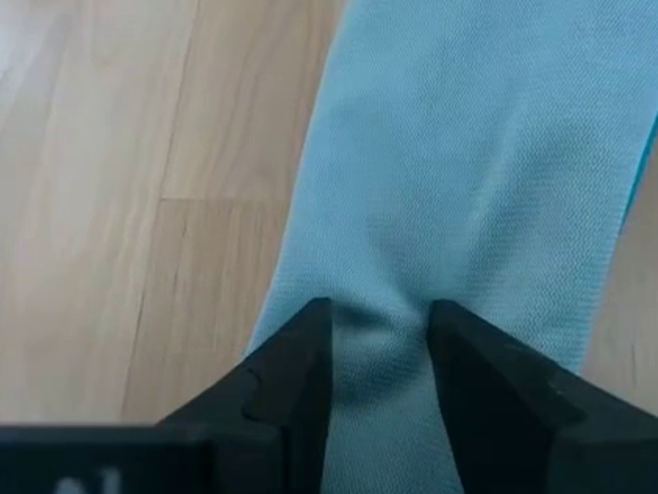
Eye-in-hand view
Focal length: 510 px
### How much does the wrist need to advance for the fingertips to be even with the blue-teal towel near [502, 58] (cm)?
3.8 centimetres

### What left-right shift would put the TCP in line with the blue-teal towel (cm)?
right 2.9 centimetres

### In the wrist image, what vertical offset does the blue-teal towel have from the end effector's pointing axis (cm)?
up 5.5 centimetres

